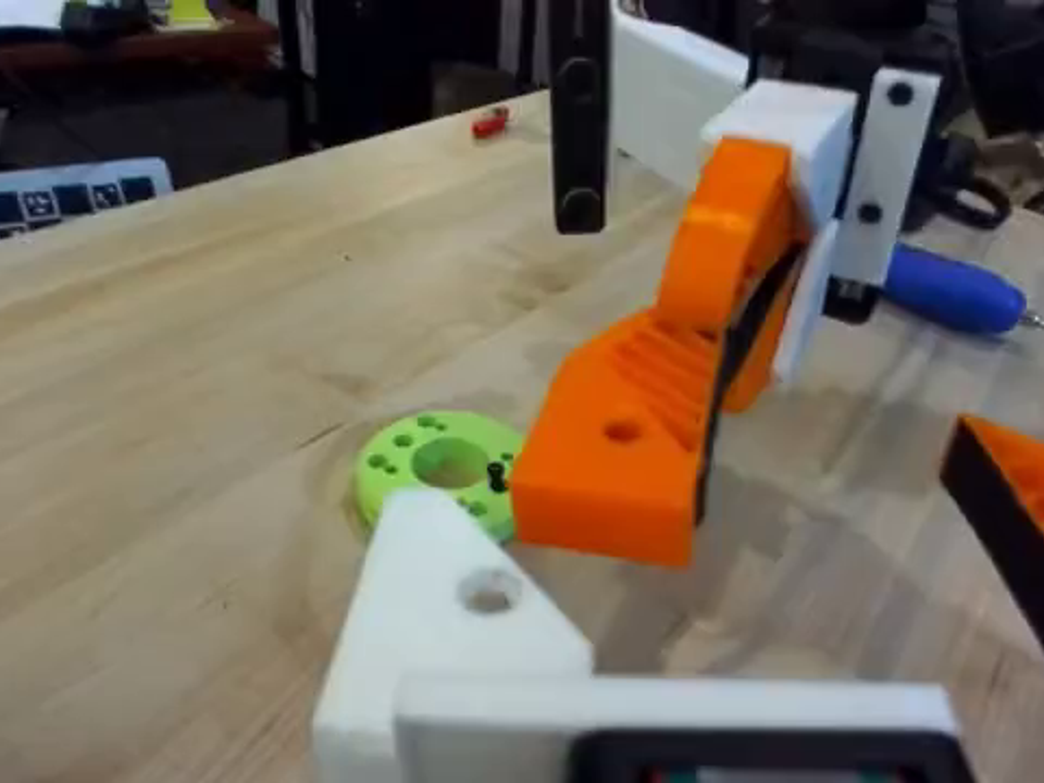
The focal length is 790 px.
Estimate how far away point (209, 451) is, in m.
0.40
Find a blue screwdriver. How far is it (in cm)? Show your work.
Pixel: (951, 286)
Edges: (956, 332), (977, 266)
Span in pixels = sqrt((977 - 956)^2 + (332 - 266)^2) = 69 px
Actual span: about 5.1 cm
Depth = focal length * actual span / span in pixels = 790 * 5.1 / 69 = 58.4 cm
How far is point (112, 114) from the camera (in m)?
2.85
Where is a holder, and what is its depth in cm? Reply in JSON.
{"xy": [394, 466], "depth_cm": 38.2}
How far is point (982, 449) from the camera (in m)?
0.15
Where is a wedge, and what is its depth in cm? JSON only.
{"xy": [625, 436], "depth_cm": 17.2}
